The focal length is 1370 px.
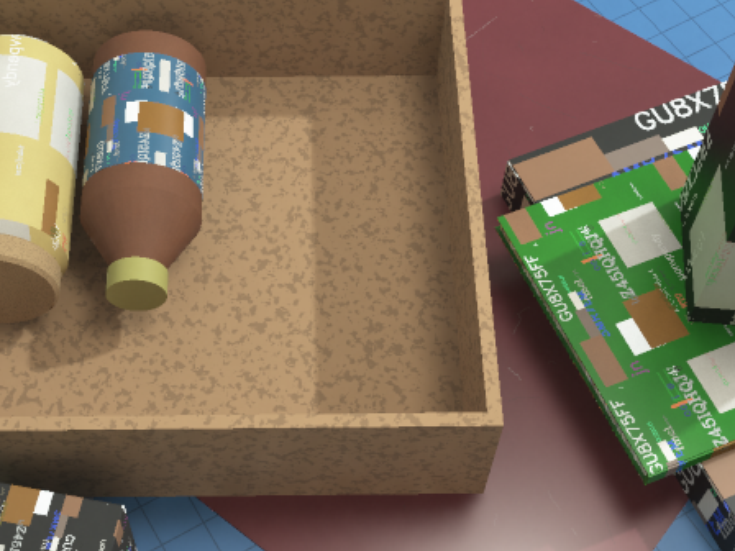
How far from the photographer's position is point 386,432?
1.942 feet

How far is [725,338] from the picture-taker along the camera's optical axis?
0.658 m

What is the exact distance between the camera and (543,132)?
76.9cm

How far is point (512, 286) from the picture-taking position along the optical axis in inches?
28.16

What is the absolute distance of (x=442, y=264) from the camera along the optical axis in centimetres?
71.7

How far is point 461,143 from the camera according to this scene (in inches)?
26.42

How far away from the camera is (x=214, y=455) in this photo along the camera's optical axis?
607 millimetres

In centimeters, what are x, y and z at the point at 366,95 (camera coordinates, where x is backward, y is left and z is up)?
(-77.4, 0.1, 10.1)

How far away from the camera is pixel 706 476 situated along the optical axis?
0.632 m

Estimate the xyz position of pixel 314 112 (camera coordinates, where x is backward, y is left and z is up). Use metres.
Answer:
(-0.766, 0.030, 0.091)
